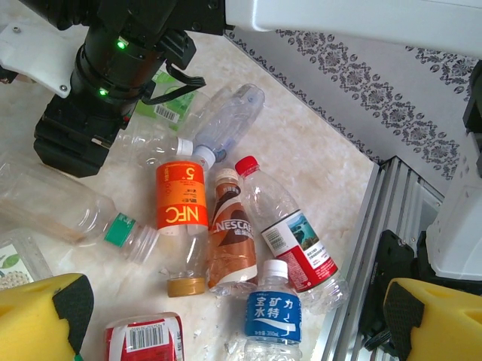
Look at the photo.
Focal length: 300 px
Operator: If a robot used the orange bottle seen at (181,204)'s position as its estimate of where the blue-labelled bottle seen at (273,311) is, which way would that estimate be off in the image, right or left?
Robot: left
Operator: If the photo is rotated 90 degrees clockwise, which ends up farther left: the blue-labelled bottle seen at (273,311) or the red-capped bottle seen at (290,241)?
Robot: the blue-labelled bottle
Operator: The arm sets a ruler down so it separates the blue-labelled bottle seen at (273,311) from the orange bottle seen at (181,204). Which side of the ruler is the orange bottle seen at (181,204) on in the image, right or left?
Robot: left
